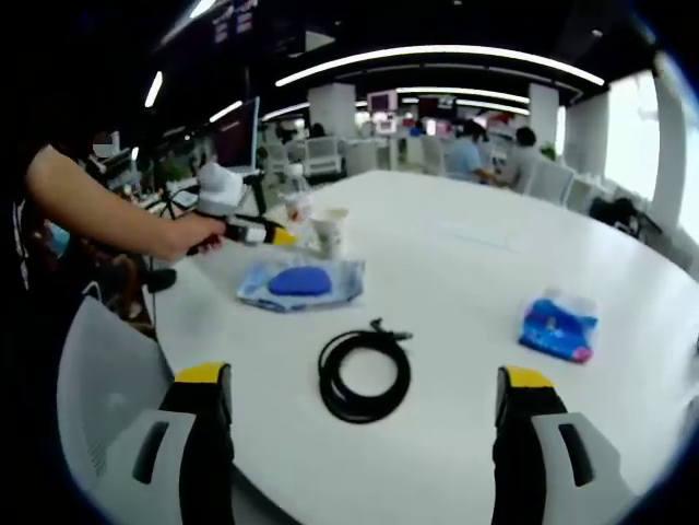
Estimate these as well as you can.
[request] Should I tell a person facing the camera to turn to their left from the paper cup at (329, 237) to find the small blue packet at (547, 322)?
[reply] yes
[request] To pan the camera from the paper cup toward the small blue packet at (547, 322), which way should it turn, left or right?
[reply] right
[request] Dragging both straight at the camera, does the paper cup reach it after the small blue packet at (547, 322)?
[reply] yes
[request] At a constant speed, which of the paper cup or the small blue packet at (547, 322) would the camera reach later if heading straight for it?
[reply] the paper cup
